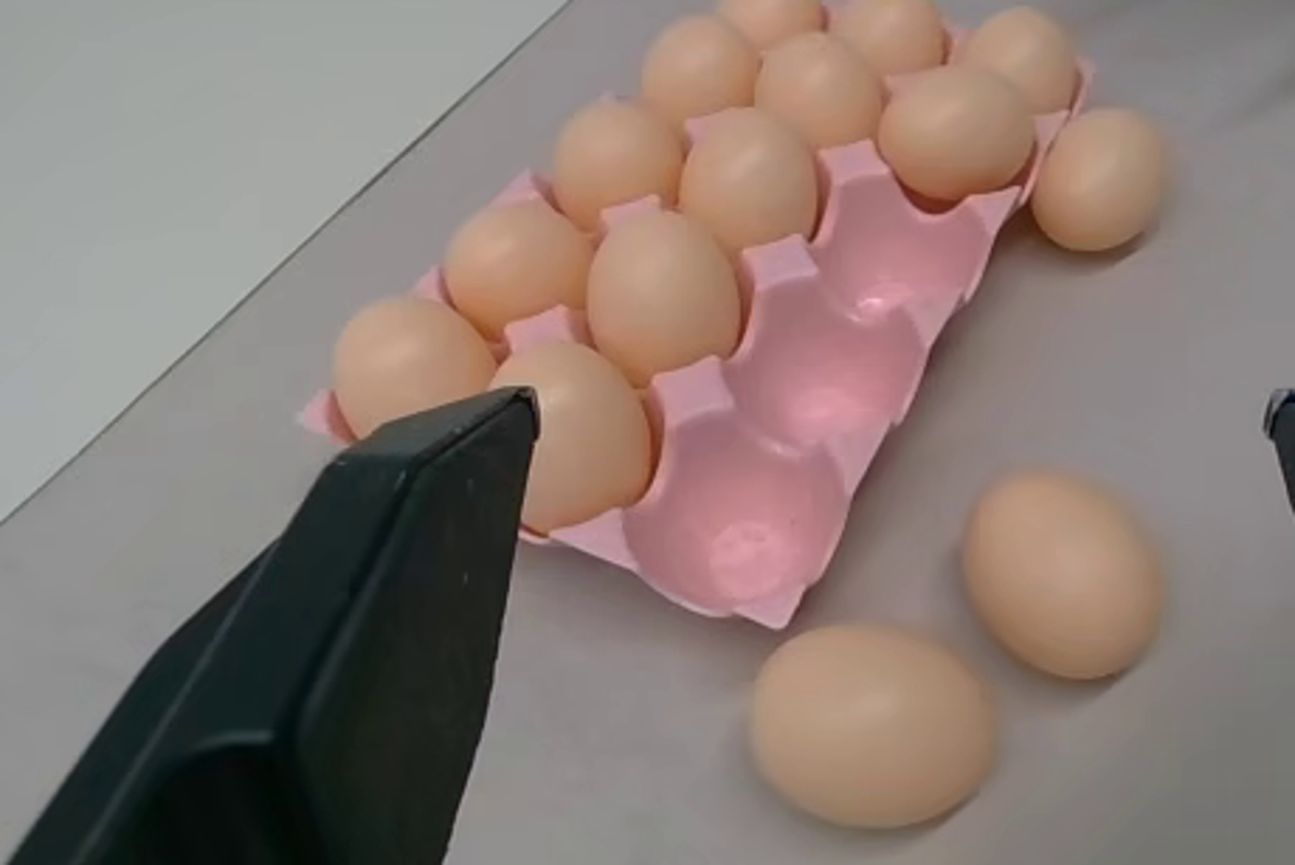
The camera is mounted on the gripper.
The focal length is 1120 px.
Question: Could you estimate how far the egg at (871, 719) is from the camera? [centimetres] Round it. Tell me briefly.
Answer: 20 cm, roughly.

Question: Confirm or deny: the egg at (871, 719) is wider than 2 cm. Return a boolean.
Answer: True

